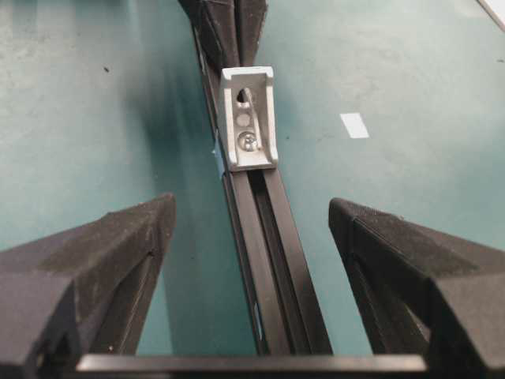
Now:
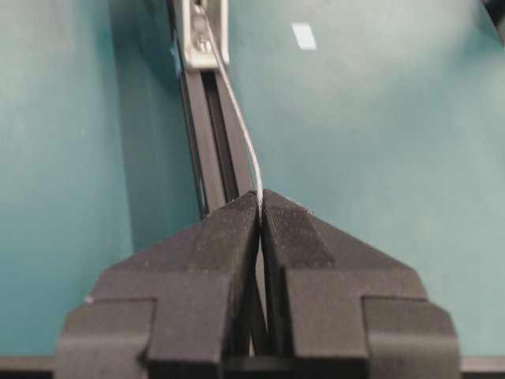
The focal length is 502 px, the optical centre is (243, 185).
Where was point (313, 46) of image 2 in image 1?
[365, 136]
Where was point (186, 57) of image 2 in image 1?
[230, 158]
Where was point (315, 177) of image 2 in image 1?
hidden
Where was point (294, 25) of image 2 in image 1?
[343, 115]
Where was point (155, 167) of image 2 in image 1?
[199, 280]
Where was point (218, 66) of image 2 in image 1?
[266, 165]
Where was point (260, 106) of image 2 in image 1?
[313, 203]
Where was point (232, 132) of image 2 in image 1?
[287, 238]
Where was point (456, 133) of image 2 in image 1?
out of view
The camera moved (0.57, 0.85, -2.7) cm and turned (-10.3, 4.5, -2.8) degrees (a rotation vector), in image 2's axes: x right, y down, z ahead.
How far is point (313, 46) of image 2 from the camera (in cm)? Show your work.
In image 1: (365, 136)
Lens distortion: small
Corrected for the turn = (365, 136) rotated by (10.3, -4.5, 2.8) degrees = (332, 49)
Shift in x = 332 - 313 = 19 px
Pixels from centre = 332 - 243 = 89 px
Depth = (focal length · move right - pixels from centre · move ahead) / shift = (502 · 0.57 - 89 · (-2.7)) / 19 = (286.14 - (-240.3)) / 19 = 526.44 / 19 = 27.7 cm
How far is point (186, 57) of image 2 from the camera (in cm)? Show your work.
In image 1: (230, 158)
Lens distortion: small
Corrected for the turn = (230, 158) rotated by (10.3, -4.5, 2.8) degrees = (193, 64)
Shift in x = 193 - 186 = 7 px, too small to triangulate
Depth by eye ≈ 21.1 cm
